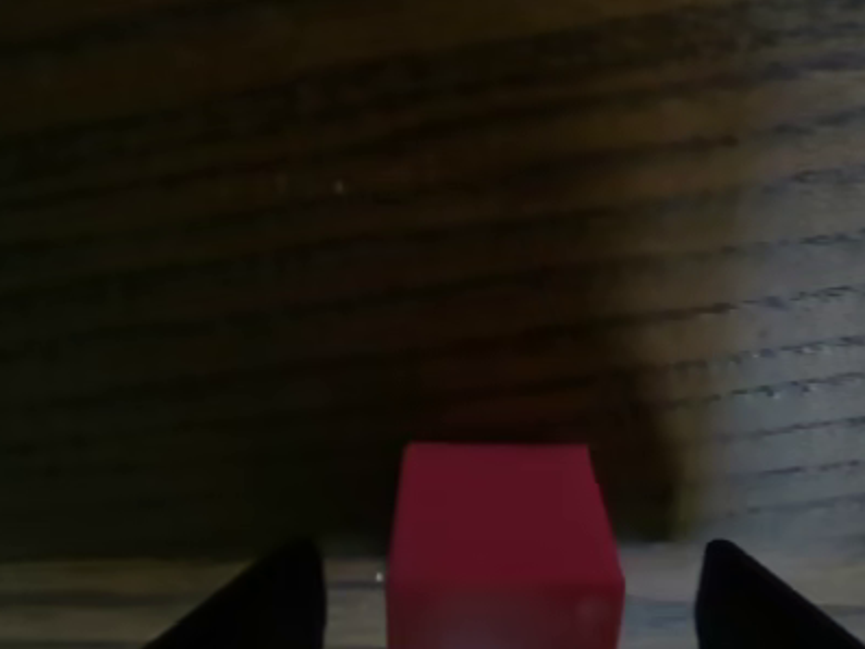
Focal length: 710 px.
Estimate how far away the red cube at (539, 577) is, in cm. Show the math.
Real span ≈ 2.4 cm
Edge pixels: (388, 577), (622, 577)
Span in the image = 622 - 388 = 234 px
Distance from the camera = focal length * real span / span in the image = 710 * 2.4 / 234 = 7.3 cm
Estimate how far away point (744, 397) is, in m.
0.099
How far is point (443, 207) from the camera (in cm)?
8.6
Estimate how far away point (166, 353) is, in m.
0.091
